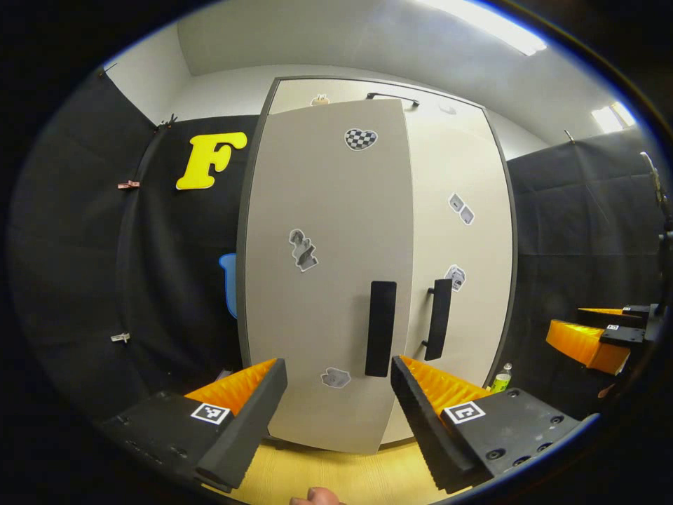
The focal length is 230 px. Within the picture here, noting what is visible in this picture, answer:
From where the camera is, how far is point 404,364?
0.409 ft

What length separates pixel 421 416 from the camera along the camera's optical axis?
0.069m

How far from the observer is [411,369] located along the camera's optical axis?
11.7cm

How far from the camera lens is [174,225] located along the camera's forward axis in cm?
74.5

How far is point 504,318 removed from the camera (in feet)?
1.087

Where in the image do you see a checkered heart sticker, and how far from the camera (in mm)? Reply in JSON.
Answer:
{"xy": [359, 138], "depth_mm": 273}

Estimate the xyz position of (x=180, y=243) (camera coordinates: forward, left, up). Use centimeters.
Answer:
(75.7, 63.8, 4.3)

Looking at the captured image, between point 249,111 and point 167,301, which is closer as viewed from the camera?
point 167,301

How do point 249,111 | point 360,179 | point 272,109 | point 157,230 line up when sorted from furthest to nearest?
point 249,111 > point 157,230 > point 272,109 > point 360,179

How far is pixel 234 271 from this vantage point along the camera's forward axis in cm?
83.1

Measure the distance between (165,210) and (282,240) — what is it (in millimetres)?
800

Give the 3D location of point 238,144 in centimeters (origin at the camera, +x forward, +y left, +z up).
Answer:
(83.6, 44.3, 55.8)

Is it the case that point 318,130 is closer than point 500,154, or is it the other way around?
point 318,130

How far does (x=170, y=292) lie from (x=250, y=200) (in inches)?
29.59

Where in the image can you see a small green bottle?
(500,379)

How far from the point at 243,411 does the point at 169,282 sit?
92.8cm

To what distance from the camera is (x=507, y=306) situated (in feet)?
1.089

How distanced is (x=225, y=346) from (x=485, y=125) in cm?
126.9

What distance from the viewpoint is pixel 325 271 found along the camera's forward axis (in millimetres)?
279
